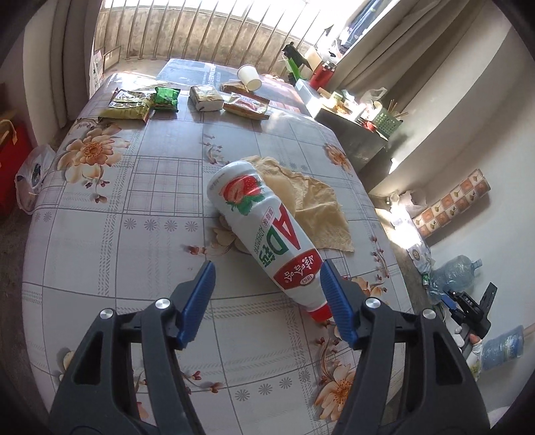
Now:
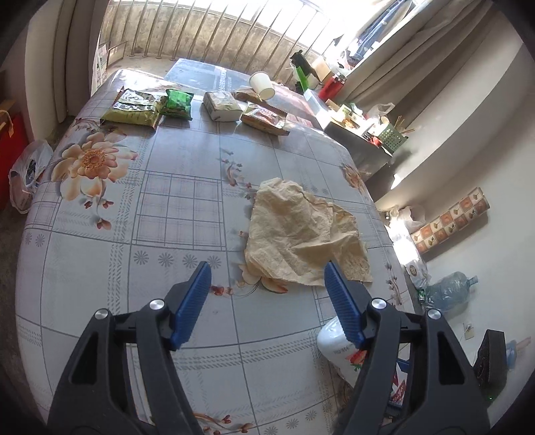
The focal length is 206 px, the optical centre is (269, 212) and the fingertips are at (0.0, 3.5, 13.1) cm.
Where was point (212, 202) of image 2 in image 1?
[193, 178]
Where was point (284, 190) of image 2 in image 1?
[260, 165]
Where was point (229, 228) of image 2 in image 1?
[206, 198]
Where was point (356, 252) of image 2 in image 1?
[335, 222]
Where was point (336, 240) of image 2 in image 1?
[309, 208]
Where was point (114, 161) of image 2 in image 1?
[110, 150]
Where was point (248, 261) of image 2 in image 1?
[224, 226]
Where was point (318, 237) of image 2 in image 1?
[293, 207]
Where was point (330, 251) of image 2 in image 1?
[303, 218]
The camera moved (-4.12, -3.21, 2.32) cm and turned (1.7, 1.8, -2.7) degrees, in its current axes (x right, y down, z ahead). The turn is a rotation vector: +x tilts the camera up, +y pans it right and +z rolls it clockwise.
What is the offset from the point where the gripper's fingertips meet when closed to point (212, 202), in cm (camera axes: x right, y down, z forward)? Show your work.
In image 1: (193, 178)
Lens distortion: too large to triangulate
Estimated depth ≈ 23.7 cm
Right of the camera = (x − centre x) × depth ÷ focal length = (212 − 269) × 23.7 ÷ 206 = -6.6 cm
Down from the camera = (y − centre y) × depth ÷ focal length = (202 − 212) × 23.7 ÷ 206 = -1.2 cm
From the fingertips = (right, down, depth) − fingertips = (-6.6, -1.2, 23.7) − (0.0, 3.5, 13.1) = (-6.6, -4.7, 10.6) cm
If I closed now, would that point be between the fingertips? no
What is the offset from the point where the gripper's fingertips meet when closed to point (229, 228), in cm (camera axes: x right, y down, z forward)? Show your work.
In image 1: (206, 198)
Lens distortion: small
With the camera's turn undone = (206, 198) rotated by (-1.7, -1.8, 2.7) degrees = (200, 201)
Parallax in x = 200 − 229 = -29 px
Pixels from centre = 200 − 269 = -69 px
Depth = (focal length × move right − pixels from centre × move ahead) ÷ parallax = (206 × (-4.12) − (-69) × 2.32) ÷ (-29) = (-848.72 − (-160.08)) ÷ (-29) = -688.64 ÷ (-29) = 23.7 cm
Right of the camera = (x − centre x) × depth ÷ focal length = (229 − 269) × 23.7 ÷ 206 = -4.6 cm
Down from the camera = (y − centre y) × depth ÷ focal length = (228 − 212) × 23.7 ÷ 206 = 1.8 cm
From the fingertips = (right, down, depth) − fingertips = (-4.6, 1.8, 23.7) − (0.0, 3.5, 13.1) = (-4.6, -1.7, 10.6) cm
If I closed now, would that point be between the fingertips? no
